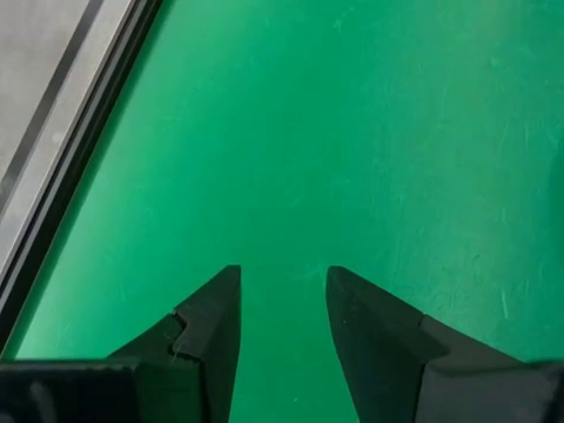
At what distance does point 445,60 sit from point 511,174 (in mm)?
101

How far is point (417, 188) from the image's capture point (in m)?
0.29

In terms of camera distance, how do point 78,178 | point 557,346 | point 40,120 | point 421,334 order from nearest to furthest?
point 421,334, point 557,346, point 78,178, point 40,120

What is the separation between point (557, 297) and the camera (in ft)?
0.83

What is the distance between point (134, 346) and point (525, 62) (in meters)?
0.33

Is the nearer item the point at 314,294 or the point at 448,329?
the point at 448,329

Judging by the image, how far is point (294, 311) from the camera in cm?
27.8

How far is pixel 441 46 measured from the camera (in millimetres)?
308

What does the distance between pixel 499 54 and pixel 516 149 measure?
0.08 meters

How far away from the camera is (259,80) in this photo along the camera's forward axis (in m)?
0.33

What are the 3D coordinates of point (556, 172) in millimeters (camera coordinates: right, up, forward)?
(184, 27, 271)

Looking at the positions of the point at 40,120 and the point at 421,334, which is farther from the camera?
the point at 40,120

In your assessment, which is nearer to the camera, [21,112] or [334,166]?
[334,166]

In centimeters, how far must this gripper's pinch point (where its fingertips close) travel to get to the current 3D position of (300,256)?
17.9

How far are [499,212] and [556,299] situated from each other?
63 millimetres

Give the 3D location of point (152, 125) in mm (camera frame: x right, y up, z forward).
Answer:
(-120, 80, 343)

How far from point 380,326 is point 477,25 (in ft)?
1.04

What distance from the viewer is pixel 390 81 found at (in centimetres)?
31.0

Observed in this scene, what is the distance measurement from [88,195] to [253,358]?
208 millimetres

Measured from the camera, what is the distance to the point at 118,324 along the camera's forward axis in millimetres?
300

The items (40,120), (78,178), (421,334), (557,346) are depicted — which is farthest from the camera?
(40,120)

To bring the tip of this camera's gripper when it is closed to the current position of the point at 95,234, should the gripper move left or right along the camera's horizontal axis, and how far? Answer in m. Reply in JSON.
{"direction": "left", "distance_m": 0.167}

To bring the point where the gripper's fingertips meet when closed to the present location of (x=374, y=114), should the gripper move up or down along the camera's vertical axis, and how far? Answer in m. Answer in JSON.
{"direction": "up", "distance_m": 0.096}

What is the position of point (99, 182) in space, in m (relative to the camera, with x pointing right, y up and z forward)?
(-0.169, 0.027, 0.338)

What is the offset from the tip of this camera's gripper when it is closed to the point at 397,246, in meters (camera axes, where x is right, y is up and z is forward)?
(0.081, -0.005, 0.168)

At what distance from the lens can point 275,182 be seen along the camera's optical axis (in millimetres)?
307

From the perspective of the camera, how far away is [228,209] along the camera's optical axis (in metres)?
0.31
